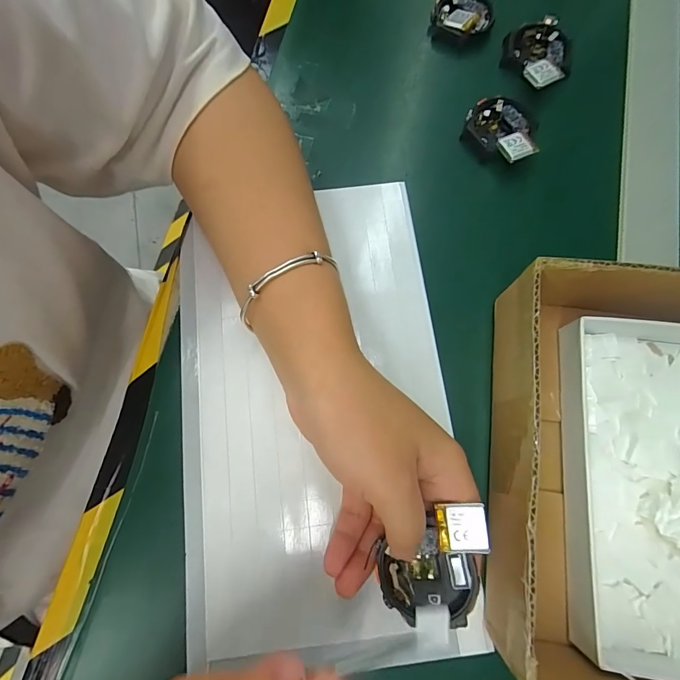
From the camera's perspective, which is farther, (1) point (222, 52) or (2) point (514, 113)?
(2) point (514, 113)

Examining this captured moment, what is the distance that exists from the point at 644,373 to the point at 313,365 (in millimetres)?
204

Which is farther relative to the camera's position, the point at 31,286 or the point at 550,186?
the point at 550,186

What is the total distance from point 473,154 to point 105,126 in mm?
243

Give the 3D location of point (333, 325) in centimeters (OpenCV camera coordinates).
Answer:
(-0.4, -0.7, 19.4)

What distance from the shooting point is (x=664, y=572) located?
0.659 feet

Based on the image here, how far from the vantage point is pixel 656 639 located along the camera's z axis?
0.195m

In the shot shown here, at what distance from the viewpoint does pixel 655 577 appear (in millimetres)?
200

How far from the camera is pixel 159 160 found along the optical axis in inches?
8.88

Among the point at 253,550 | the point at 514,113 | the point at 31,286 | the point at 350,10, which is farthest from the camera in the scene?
the point at 350,10

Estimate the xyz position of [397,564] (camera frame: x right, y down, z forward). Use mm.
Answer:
(30, 117, 199)

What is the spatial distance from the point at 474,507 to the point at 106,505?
0.688ft

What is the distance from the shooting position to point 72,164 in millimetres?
211

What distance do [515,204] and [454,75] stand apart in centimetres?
12.2

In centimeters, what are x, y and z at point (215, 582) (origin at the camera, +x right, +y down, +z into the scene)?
(-7.2, 14.1, 22.1)

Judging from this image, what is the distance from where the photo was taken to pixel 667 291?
208mm

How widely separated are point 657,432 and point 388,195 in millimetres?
227

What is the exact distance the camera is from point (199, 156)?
0.205 m

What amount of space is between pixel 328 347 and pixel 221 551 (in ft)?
0.475

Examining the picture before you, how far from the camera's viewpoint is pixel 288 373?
0.620 feet

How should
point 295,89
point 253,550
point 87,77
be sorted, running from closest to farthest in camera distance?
1. point 87,77
2. point 253,550
3. point 295,89

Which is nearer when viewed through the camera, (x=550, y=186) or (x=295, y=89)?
(x=550, y=186)

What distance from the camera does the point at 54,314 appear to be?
213 millimetres
